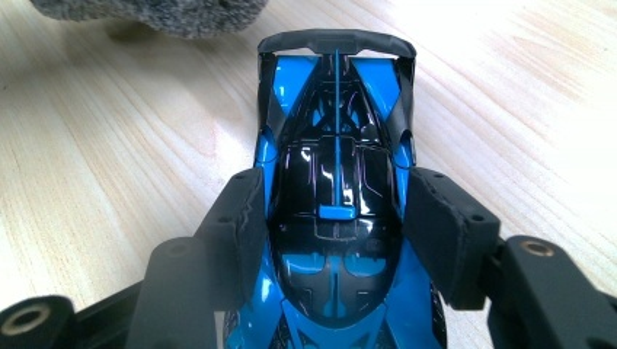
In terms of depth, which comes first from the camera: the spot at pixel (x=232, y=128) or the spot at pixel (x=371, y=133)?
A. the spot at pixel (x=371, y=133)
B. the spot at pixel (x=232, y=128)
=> A
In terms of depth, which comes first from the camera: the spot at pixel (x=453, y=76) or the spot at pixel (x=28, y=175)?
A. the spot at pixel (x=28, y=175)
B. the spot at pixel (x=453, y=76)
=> A
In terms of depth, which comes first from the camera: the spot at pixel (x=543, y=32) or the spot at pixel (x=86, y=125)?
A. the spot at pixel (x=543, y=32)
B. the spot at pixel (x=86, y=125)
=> B
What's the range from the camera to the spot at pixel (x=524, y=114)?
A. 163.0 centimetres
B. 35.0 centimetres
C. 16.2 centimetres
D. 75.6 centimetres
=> C
